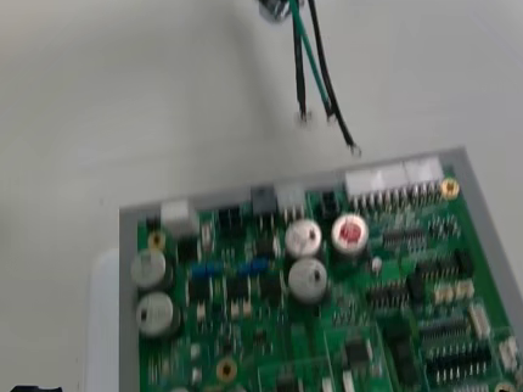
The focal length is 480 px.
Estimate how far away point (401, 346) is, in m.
0.215
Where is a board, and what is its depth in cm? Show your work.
Position in the image: (408, 358)
Opposite edges: (140, 374), (505, 313)
Size in pixels = √((505 − 140)² + (374 − 313)²) = 370 px
Real size ≈ 17.0 cm
Distance = focal length × real size / size in pixels = 480 × 17.0 / 370 = 22.1 cm
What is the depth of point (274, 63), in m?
0.488
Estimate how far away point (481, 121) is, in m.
0.434
